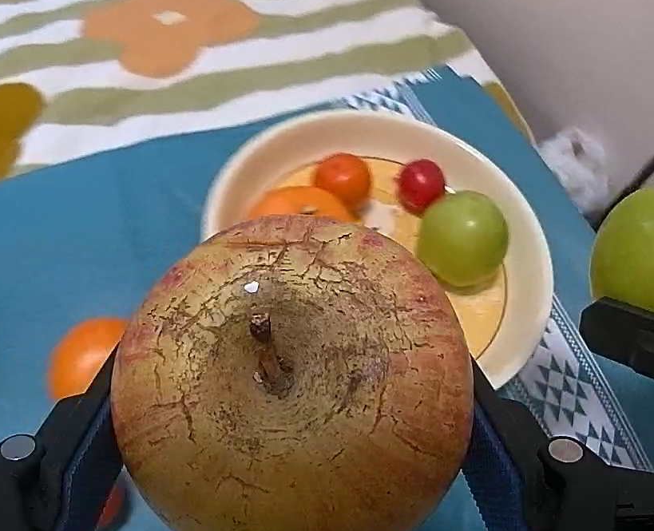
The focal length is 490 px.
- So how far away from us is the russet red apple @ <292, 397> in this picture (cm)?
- It's about 7.2 cm away.
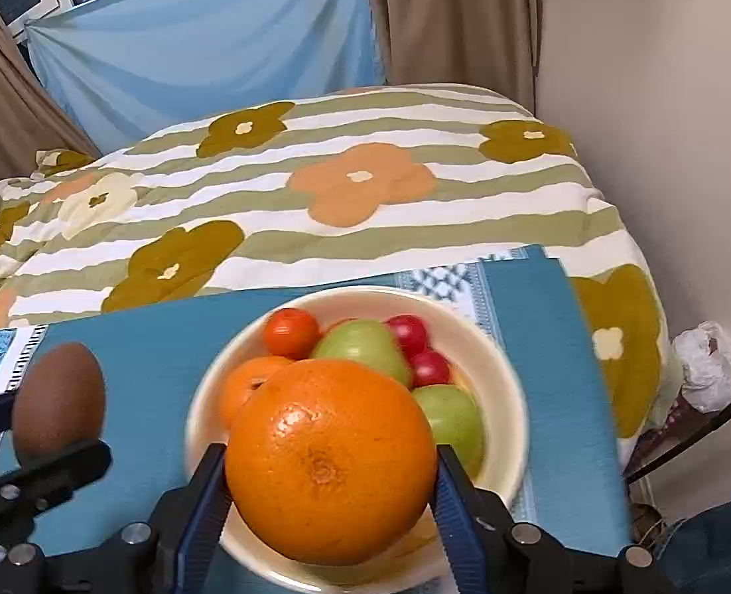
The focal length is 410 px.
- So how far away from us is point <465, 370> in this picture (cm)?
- It's about 25.7 cm away.
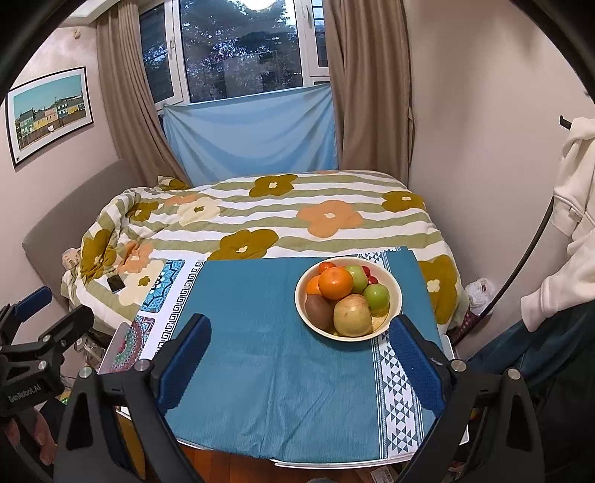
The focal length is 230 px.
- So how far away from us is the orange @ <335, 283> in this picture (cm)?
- It's about 36.1 cm away.
